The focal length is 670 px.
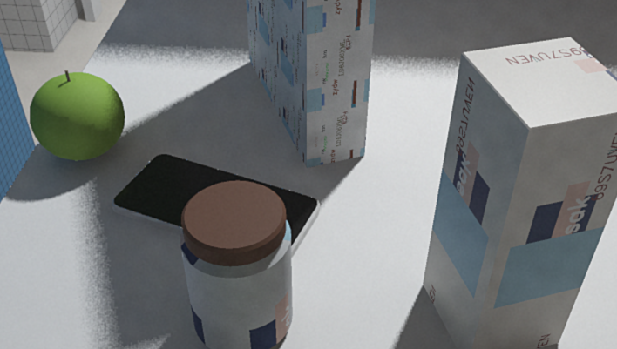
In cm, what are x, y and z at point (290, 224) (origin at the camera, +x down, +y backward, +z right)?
(4.0, -53.3, -1.4)

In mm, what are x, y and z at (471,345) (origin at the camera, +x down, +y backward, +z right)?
(109, -429, 104)

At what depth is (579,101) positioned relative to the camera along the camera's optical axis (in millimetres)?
333

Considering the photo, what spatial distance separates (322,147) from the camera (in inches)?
23.18

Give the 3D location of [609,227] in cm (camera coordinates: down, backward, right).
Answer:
(4.3, -54.2, 24.5)

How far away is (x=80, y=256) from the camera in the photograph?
1.703 feet

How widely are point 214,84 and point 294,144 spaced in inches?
5.16

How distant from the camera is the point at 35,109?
56.6 cm

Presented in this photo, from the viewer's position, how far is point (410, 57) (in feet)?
2.44

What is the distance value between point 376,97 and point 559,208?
345 millimetres

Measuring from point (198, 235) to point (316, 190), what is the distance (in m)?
0.20

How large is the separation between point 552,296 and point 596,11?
21.42 inches

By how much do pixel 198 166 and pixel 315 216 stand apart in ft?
0.38

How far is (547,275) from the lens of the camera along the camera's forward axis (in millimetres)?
400

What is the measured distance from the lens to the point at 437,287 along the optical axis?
1.540 ft

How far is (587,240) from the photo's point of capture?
388 millimetres

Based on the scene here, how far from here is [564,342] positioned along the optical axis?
458 mm

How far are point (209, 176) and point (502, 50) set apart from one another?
290mm
